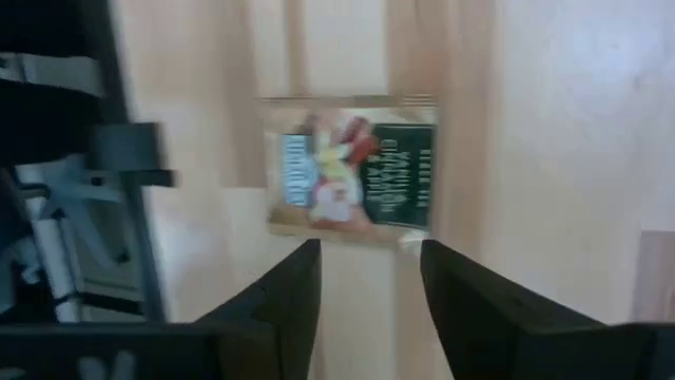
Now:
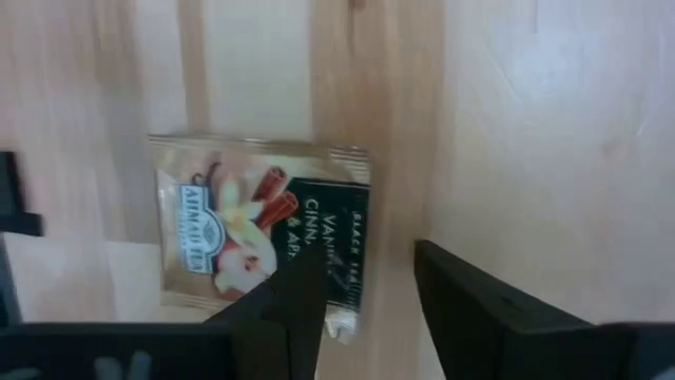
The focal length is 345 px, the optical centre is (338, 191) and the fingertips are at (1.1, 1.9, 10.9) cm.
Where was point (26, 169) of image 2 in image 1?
[165, 135]
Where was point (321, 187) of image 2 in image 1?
[396, 129]
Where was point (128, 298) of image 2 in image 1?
[240, 232]
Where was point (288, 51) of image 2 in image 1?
[368, 26]
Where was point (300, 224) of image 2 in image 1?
[379, 160]
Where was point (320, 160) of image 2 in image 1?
[395, 109]
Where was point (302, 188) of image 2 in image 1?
[381, 131]
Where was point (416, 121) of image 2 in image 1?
[472, 71]
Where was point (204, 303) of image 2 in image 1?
[301, 231]
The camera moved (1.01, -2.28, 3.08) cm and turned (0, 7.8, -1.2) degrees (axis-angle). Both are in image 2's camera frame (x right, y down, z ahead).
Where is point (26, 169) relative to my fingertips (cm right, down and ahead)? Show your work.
Match in image 1: (165, 135)
Lens distortion: small
Without the rotation = (165, 135) rotated by (0, -7.8, 1.2) degrees = (103, 126)
Parallax in x = 103 - 26 = 77 px
Pixels from centre = 103 - 338 = -235 px
Depth = (focal length * move right - pixels from centre * move ahead) / parallax = (345 * 1.01 - (-235) * 3.08) / 77 = (348.45 - (-723.8)) / 77 = 1072.25 / 77 = 13.9 cm
Right of the camera = (x - centre x) * depth / focal length = (26 - 338) * 13.9 / 345 = -12.6 cm
Down from the camera = (y - centre y) * depth / focal length = (169 - 191) * 13.9 / 345 = -0.9 cm
From the fingertips = (right, down, depth) - fingertips = (-12.6, -0.9, 13.9) - (1.1, 1.9, 10.9) = (-13.7, -2.8, 3.0) cm
If I closed now, would that point be between the fingertips? no
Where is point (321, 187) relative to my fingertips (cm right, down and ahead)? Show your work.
Match in image 1: (396, 129)
Lens distortion: small
Without the rotation = (396, 129) rotated by (0, -7.8, 1.2) degrees = (350, 131)
Parallax in y = 131 - 187 = -56 px
Pixels from centre = 131 - 191 = -60 px
Depth = (focal length * move down - pixels from centre * move ahead) / parallax = (345 * (-2.28) - (-60) * 3.08) / (-56) = (-786.6 - (-184.8)) / (-56) = -601.8 / (-56) = 10.7 cm
Right of the camera = (x - centre x) * depth / focal length = (321 - 338) * 10.7 / 345 = -0.5 cm
Down from the camera = (y - centre y) * depth / focal length = (187 - 191) * 10.7 / 345 = -0.1 cm
From the fingertips = (right, down, depth) - fingertips = (-0.5, -0.1, 10.7) - (1.1, 1.9, 10.9) = (-1.6, -2.0, -0.2) cm
If I closed now, would that point be between the fingertips? no
